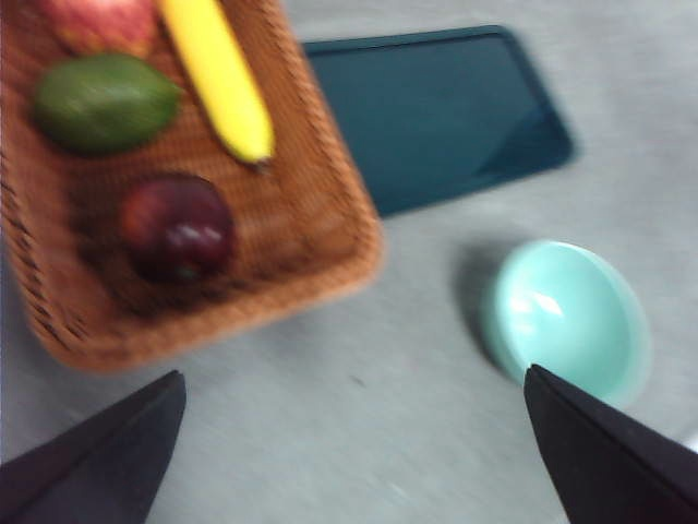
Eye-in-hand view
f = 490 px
Relative to the green fruit seen at (104, 100), does the gripper go toward or away from it when sliding slightly right in the camera's view?
Answer: Away from.
To centre the plum in the next shot, should the wrist yaw right or left?
Answer: Left.
From the camera's view, which way should the gripper move to reach the green fruit seen at (104, 100): right or left?
Answer: Left.
